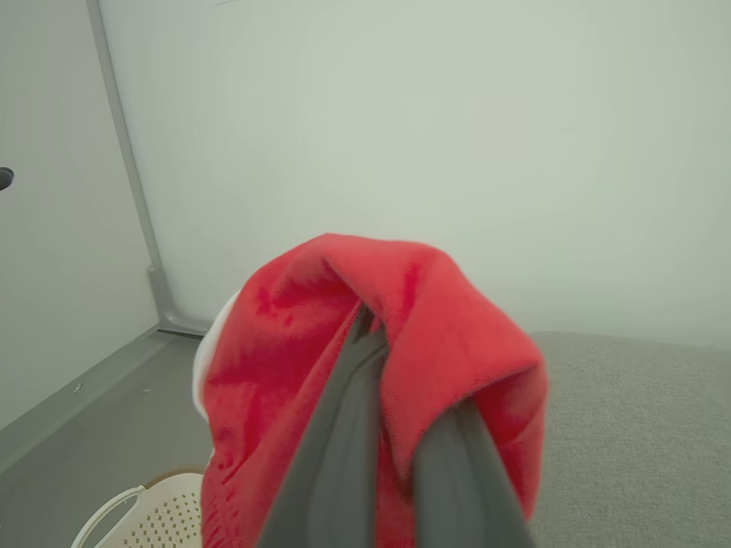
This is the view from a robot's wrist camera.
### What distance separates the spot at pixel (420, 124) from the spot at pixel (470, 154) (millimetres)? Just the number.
110

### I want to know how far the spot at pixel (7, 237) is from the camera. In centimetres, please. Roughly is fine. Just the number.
76

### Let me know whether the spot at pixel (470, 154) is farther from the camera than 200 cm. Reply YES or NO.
NO

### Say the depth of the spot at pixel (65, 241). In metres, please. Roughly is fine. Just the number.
0.87

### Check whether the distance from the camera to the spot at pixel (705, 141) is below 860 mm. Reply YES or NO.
YES

